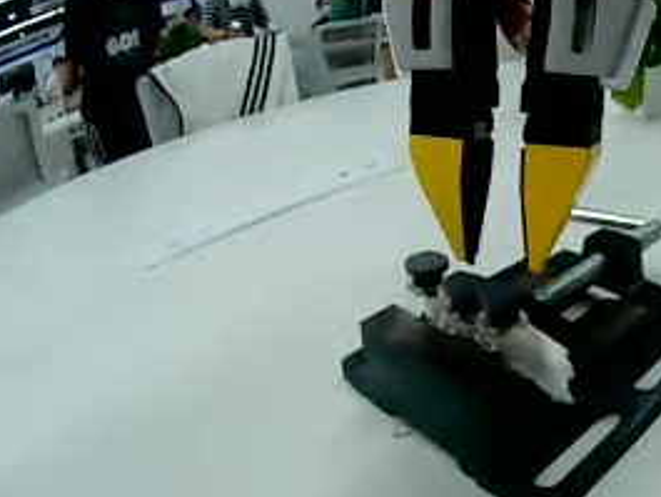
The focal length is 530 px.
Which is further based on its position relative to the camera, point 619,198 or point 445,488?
point 619,198

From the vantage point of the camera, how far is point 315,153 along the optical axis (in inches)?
27.94

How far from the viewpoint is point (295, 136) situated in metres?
0.838

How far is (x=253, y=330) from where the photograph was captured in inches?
12.96

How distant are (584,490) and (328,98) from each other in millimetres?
1094

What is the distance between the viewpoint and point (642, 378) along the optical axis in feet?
0.696

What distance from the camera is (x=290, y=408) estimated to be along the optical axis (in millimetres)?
255

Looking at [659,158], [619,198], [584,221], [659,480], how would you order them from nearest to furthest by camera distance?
[659,480]
[584,221]
[619,198]
[659,158]

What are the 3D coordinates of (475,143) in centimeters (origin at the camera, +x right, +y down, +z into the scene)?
(4.6, -3.5, 16.6)

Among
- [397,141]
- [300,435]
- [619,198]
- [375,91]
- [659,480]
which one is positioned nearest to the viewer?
[659,480]

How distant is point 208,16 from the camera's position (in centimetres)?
402.3

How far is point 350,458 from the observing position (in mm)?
217

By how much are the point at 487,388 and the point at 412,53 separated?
0.118 m

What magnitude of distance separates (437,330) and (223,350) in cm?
15.6

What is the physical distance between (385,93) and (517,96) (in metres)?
0.309

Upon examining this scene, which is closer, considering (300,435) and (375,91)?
(300,435)

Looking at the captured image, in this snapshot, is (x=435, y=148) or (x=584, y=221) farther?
(x=584, y=221)

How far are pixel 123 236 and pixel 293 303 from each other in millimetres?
311

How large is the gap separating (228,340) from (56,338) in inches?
6.99

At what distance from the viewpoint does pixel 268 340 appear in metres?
0.317

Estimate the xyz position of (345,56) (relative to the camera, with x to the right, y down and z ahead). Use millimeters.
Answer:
(31, -1299, 3449)

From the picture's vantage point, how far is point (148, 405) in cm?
28.2

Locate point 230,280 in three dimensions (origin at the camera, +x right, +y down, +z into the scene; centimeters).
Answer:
(-7.8, 2.3, 40.3)
